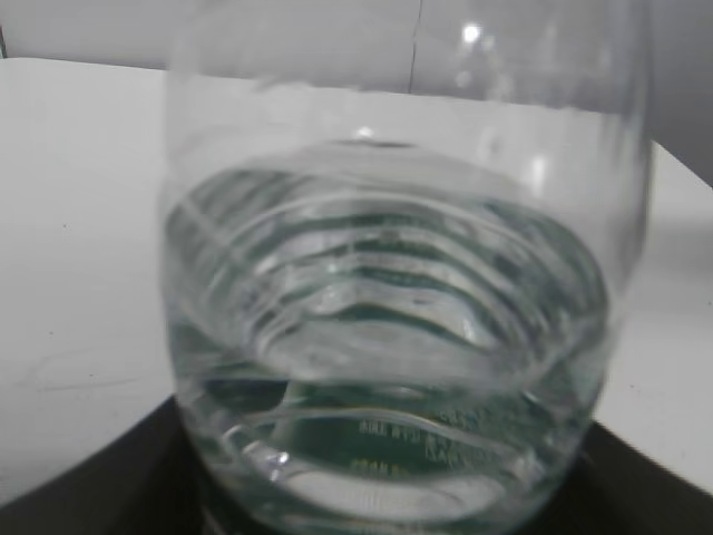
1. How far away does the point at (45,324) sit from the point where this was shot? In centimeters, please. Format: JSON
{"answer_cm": 20.3}
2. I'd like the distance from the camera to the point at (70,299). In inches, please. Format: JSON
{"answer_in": 8.5}
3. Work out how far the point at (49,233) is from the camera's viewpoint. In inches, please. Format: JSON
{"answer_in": 9.9}
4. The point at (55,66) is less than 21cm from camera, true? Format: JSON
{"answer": false}
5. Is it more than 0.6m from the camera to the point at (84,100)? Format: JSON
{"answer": false}
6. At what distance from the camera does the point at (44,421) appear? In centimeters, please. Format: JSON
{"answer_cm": 16.8}
